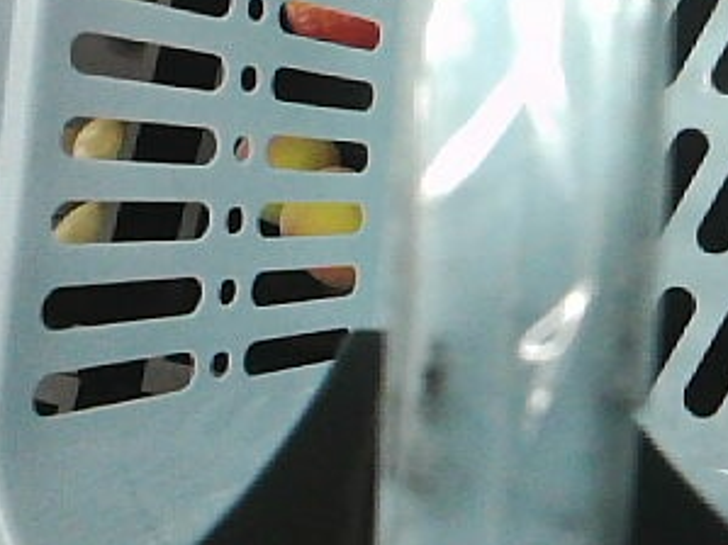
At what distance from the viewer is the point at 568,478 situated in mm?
76

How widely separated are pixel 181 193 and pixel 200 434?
5.3 cm

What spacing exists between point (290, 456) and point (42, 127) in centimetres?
15.4

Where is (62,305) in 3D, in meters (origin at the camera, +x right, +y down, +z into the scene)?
(-0.061, 0.006, 0.257)

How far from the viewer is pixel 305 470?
0.090m

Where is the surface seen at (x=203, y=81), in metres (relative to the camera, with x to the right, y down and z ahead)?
(-0.038, -0.045, 0.288)

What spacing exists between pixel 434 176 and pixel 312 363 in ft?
0.775

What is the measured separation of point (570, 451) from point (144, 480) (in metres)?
0.195

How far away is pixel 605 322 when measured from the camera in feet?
0.247

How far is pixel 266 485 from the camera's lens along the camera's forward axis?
90 mm

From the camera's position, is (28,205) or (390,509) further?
(28,205)

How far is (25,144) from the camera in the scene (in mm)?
228

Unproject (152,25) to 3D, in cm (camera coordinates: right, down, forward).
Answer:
(-4.5, -5.2, 25.6)

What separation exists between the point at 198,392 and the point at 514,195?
214 millimetres

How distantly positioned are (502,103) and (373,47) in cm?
25.9

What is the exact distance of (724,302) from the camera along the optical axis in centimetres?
30.5

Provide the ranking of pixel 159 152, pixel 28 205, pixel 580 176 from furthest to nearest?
pixel 159 152, pixel 28 205, pixel 580 176

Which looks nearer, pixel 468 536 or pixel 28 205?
pixel 468 536

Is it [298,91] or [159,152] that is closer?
[159,152]

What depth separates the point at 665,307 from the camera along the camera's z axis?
31.8cm

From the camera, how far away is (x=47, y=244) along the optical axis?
238 mm

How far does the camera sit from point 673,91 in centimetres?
31.0

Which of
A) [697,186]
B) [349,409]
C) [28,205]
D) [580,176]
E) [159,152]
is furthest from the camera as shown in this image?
[697,186]
